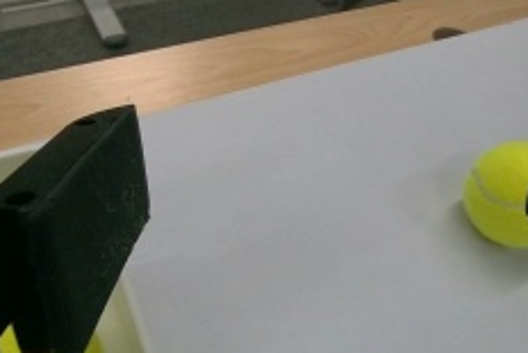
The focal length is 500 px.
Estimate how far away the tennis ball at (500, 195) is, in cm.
29.8
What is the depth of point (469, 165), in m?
0.37
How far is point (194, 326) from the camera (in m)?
0.26
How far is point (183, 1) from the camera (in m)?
1.75
